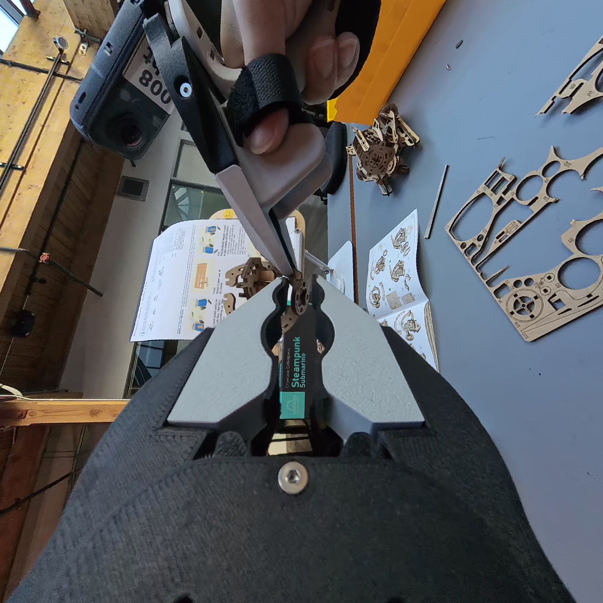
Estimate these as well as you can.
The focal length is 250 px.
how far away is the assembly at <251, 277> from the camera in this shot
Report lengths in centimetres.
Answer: 14.6 cm
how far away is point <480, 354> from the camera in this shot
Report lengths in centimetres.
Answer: 27.1 cm
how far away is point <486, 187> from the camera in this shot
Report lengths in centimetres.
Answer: 27.4 cm
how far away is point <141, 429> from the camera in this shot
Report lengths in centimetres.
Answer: 6.3 cm
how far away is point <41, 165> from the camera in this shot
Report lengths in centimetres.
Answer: 281.8 cm
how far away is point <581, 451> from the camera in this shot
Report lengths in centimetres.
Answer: 18.7 cm
